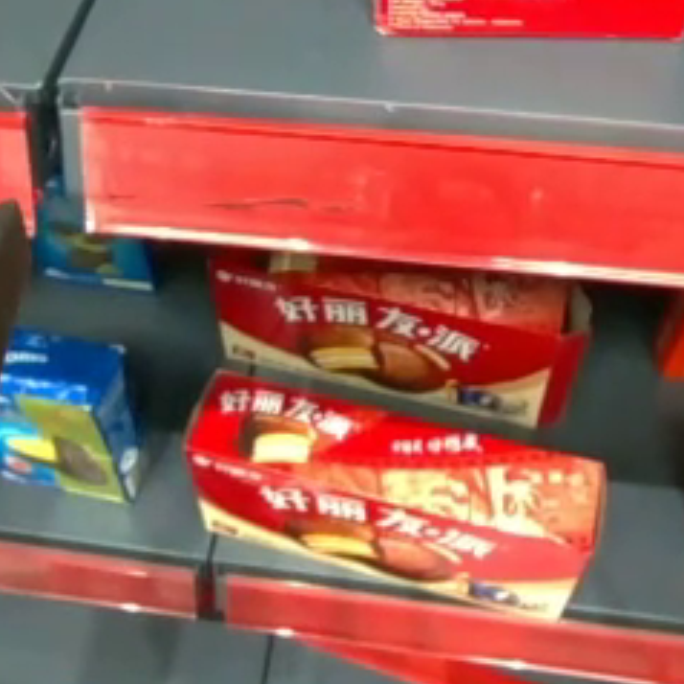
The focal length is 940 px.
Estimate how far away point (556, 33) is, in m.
0.298
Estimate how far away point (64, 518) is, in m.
0.632
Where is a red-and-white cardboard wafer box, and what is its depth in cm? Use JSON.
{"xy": [449, 510], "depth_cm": 51.6}
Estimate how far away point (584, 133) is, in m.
0.278
